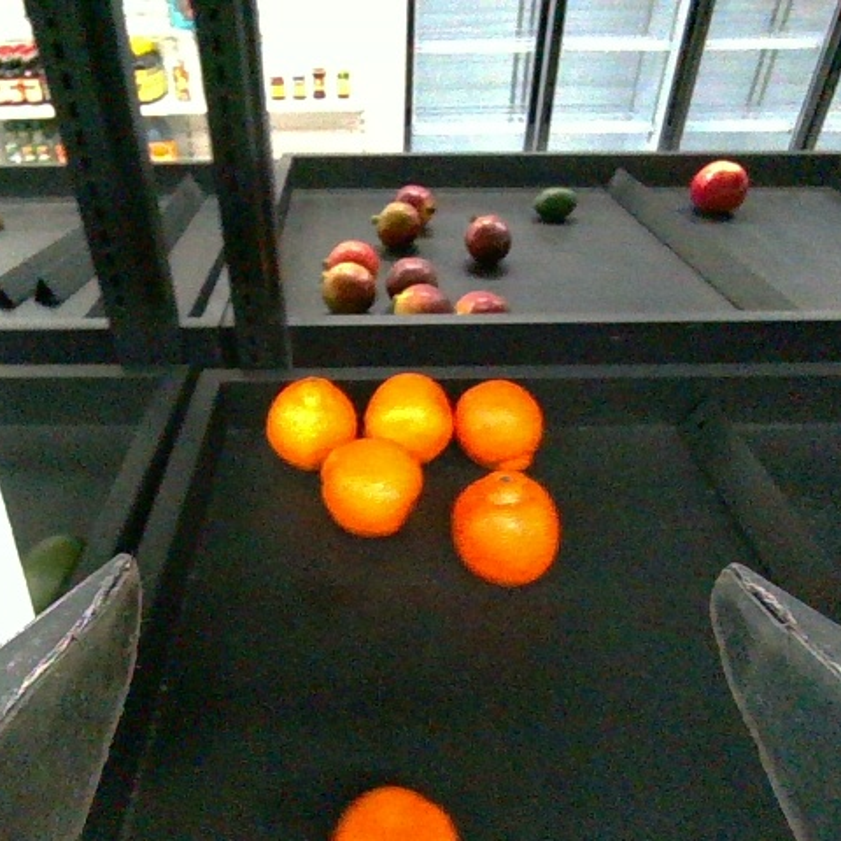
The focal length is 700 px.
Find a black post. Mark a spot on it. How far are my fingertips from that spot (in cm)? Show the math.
Where the fingertips would meet: at (423, 585), depth ~ 10.0 cm
Black post: at (81, 34), depth ~ 57.7 cm
Ahead = object depth - fingertip depth = 57.7 - 10.0 = 47.7 cm
Right of the fingertips ~ -24.8 cm
Down from the fingertips ~ -35.2 cm
Distance = sqrt(ahead**2 + right**2 + down**2) = sqrt(47.7**2 + (-24.8)**2 + (-35.2)**2) = 64.3 cm
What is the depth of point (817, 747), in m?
0.080
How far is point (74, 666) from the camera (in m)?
0.080
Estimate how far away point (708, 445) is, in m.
0.742
